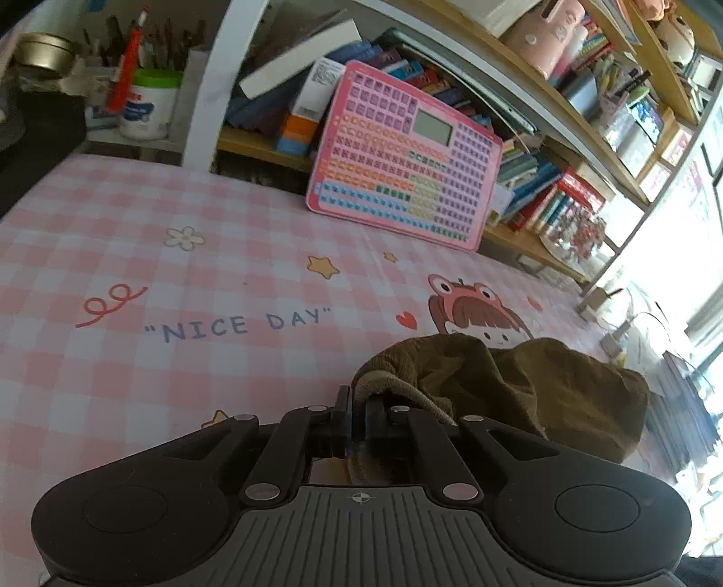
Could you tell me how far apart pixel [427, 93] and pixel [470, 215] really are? 0.217 m
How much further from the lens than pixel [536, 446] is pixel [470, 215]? 0.465 m
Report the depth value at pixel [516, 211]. 0.663 m
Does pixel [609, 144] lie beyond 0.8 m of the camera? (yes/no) no
